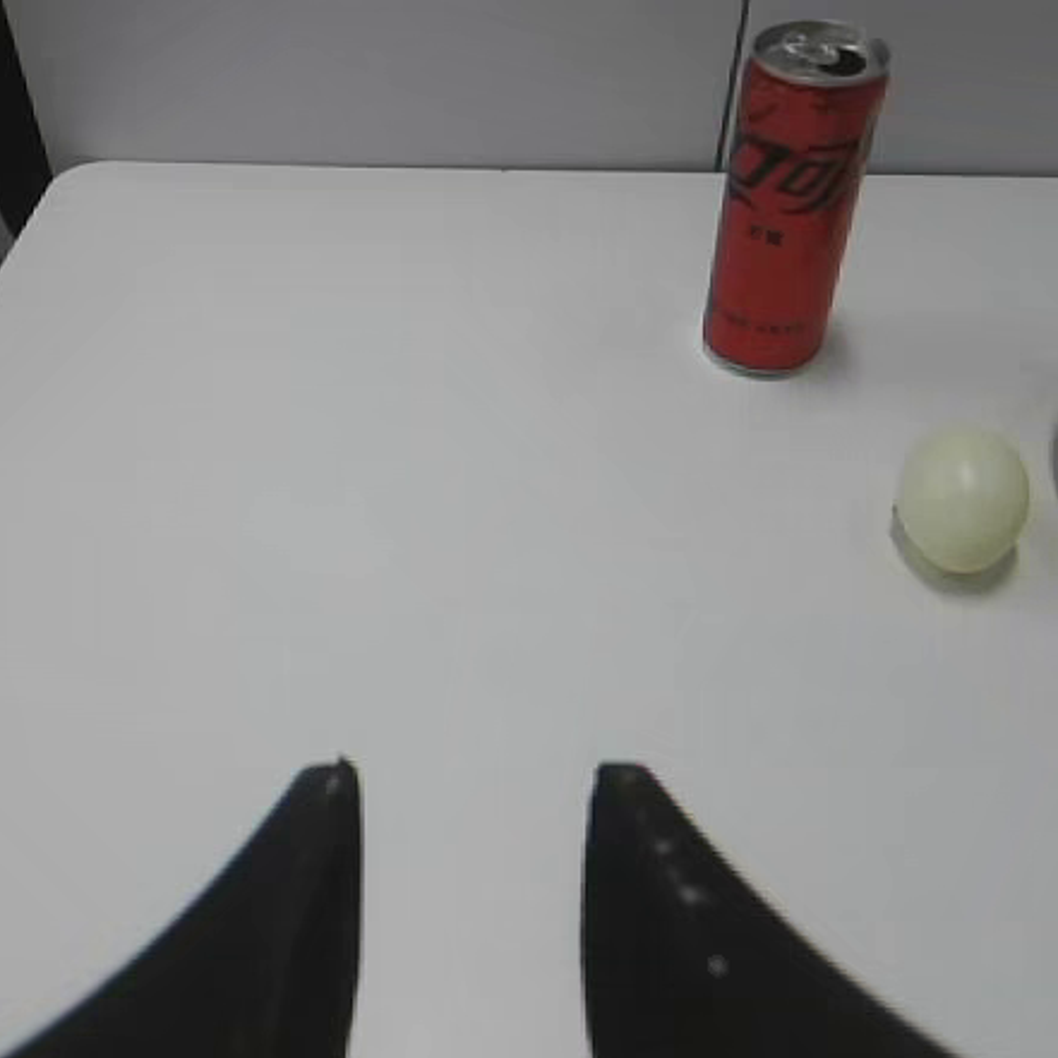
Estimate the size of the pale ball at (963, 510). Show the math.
Physical size ~ 5.2 cm
Edge pixels: (963, 428), (963, 576)
Apparent size = 576 - 428 = 148 px
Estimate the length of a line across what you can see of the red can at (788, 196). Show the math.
Physical size ~ 5.1 cm
Edge pixels: (725, 181), (853, 213)
Apparent size = sqrt((853 - 725)**2 + (213 - 181)**2) = 132 px
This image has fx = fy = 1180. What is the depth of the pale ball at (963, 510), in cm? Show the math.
Distance = focal length * physical size / apparent size = 1180 * 5.2 / 148 = 41.5 cm
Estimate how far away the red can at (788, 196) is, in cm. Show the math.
Distance = focal length * physical size / apparent size = 1180 * 5.1 / 132 = 45.6 cm
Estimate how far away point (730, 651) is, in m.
0.409
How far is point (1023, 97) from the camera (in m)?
0.599
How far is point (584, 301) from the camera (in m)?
0.561
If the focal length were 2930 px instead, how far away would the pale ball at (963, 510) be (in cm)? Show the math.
Distance = focal length * physical size / apparent size = 2930 * 5.2 / 148 = 102.9 cm
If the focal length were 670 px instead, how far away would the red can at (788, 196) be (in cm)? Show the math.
Distance = focal length * physical size / apparent size = 670 * 5.1 / 132 = 25.9 cm
